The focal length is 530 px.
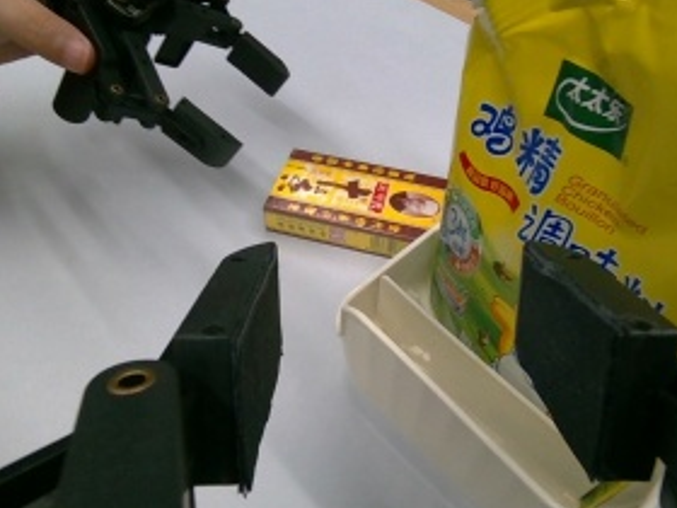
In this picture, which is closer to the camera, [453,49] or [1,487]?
[1,487]

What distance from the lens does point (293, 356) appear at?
29.9cm

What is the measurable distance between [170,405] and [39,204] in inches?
14.38

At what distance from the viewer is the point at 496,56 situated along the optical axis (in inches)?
7.42

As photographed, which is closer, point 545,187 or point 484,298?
point 545,187

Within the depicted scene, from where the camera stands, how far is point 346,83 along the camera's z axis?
1.505 ft

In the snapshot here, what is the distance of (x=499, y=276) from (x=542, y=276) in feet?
0.42

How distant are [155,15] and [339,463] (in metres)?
0.27

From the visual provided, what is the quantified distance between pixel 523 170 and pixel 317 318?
16.1 cm

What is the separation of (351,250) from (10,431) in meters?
0.21

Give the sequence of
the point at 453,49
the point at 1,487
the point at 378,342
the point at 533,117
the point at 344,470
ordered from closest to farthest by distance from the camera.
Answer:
the point at 1,487, the point at 533,117, the point at 378,342, the point at 344,470, the point at 453,49

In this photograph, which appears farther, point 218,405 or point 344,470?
point 344,470

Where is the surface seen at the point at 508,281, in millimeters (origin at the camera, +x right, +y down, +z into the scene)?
(69, 11, 210)

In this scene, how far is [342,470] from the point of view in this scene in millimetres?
261

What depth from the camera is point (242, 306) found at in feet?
0.26

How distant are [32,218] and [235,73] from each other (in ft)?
0.68

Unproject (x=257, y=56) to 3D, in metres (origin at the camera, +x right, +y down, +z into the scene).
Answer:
(-0.053, -0.131, 0.347)

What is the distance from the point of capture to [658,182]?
0.468ft

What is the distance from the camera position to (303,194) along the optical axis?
1.127 ft

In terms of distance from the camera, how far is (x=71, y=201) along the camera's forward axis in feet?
1.22

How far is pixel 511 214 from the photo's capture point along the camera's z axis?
0.20m

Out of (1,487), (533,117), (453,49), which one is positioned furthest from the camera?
(453,49)

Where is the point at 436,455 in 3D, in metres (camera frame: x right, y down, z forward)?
(0.044, 0.091, 0.237)
